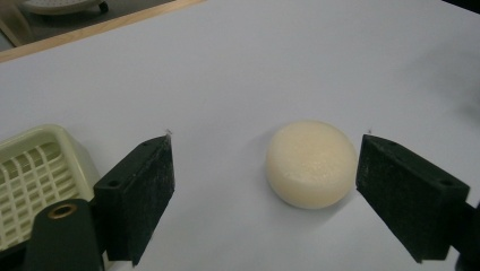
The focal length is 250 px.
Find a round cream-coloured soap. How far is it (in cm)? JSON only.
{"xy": [311, 164], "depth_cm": 16.9}
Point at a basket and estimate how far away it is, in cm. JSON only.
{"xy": [34, 181], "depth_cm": 18.2}
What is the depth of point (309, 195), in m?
0.166
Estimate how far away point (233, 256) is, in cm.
16.5
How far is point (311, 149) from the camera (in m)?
0.176
